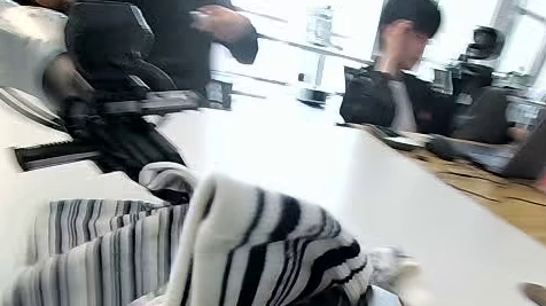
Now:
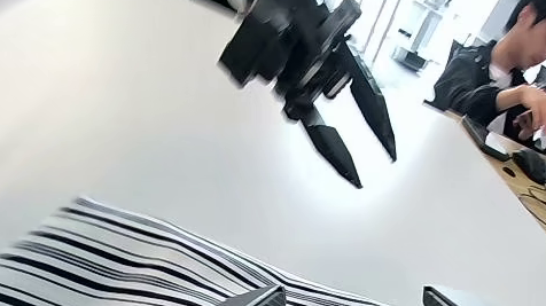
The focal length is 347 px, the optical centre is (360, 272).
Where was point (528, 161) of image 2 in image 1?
[436, 145]
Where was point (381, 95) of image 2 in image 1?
moved
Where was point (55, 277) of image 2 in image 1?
out of view
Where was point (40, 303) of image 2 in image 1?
out of view
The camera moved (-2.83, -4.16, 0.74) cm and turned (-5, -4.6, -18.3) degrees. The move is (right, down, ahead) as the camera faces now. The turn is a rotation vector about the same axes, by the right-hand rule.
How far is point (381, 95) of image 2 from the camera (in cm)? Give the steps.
Match in image 1: it moved, so can't triangulate
Depth ≈ 26.3 cm
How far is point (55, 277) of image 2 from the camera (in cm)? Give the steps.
Match in image 1: out of view, so can't triangulate
Depth ≈ 18.9 cm
